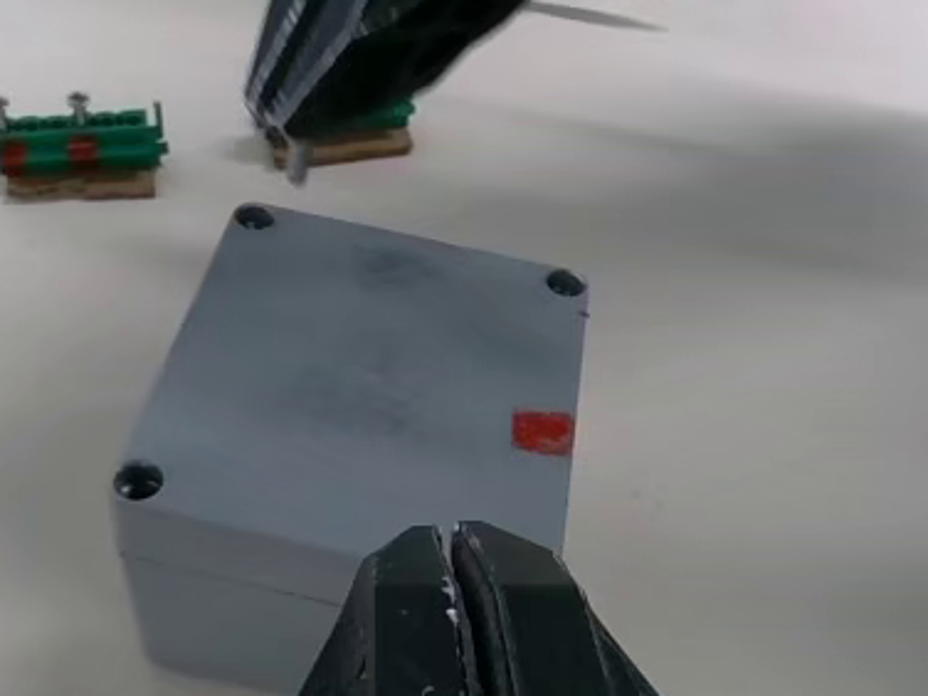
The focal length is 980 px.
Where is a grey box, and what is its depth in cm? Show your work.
Pixel: (366, 383)
Endpoints: (139, 420), (567, 510)
Span in pixels = √((567 − 139)² + (510 − 420)²) = 437 px
True span ≈ 7.2 cm
Distance = focal length × true span / span in pixels = 980 × 7.2 / 437 = 16.1 cm
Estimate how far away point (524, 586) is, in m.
0.075
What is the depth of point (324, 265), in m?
0.188
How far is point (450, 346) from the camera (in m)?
0.178
